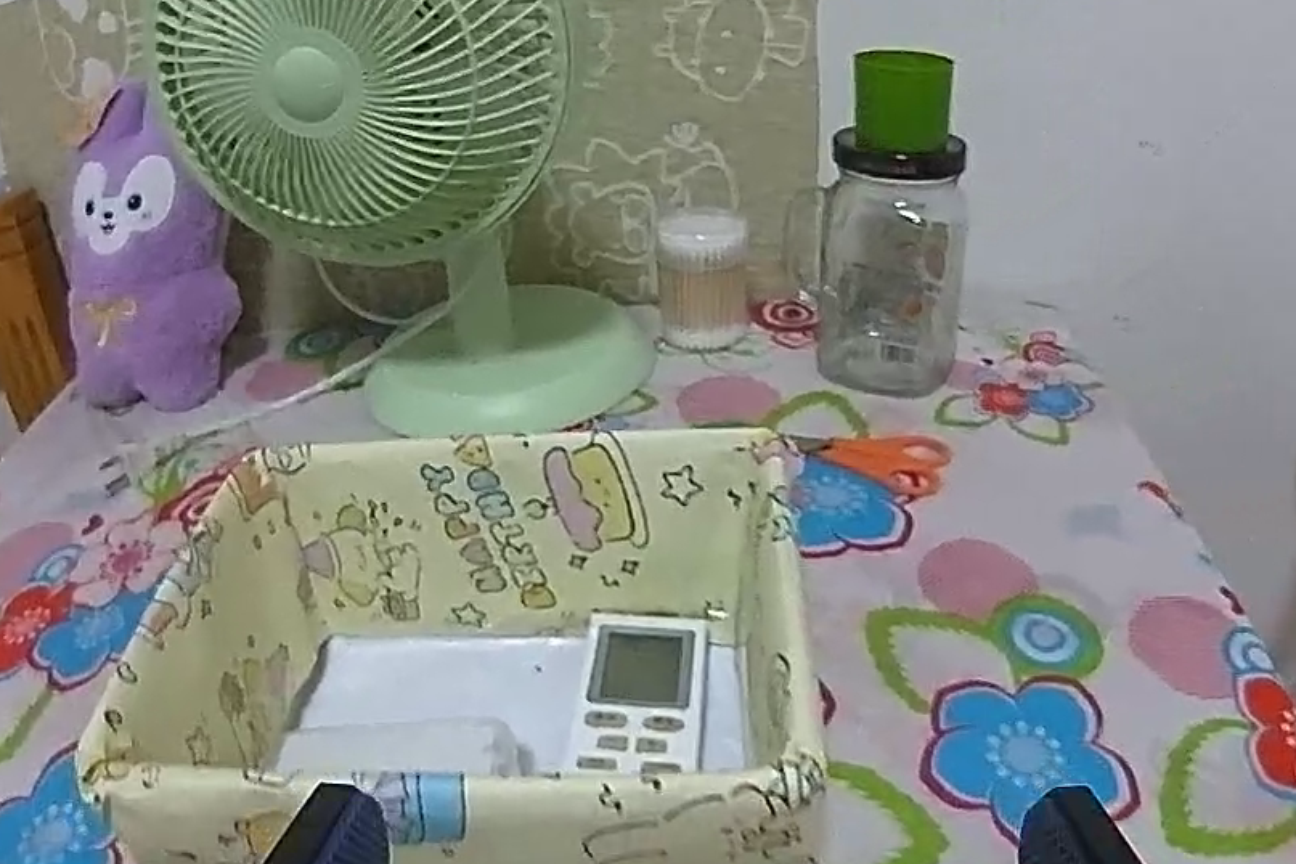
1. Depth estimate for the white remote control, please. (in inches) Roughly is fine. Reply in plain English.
I'd estimate 13 inches.
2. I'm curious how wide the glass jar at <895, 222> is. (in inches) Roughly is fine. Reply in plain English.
I'd estimate 3 inches.
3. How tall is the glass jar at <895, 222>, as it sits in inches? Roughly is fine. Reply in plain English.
It's 5 inches tall.
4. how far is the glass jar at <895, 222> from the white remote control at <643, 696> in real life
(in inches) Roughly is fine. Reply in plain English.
roughly 12 inches
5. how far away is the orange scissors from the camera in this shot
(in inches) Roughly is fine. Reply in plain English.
That's 19 inches.
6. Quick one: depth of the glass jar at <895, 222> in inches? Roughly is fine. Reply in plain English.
19 inches, roughly.
